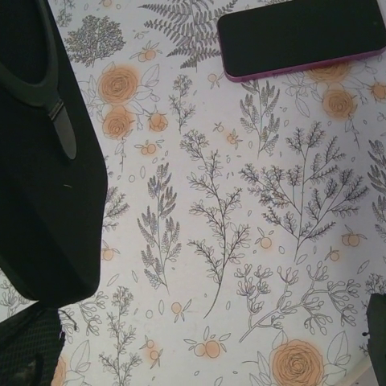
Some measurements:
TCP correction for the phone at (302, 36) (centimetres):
7.5 to the right; 6.9 up
